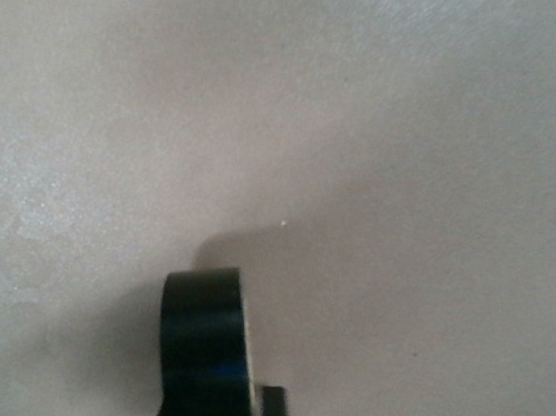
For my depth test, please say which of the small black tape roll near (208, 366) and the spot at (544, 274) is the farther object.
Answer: spot at (544, 274)
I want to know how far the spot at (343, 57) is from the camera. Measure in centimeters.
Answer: 14.8
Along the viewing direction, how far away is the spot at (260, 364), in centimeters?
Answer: 16.0
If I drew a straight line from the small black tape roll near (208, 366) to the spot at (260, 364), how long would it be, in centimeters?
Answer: 4.4
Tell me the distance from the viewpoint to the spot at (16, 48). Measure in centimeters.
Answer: 13.8
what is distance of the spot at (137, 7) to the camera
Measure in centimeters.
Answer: 14.0
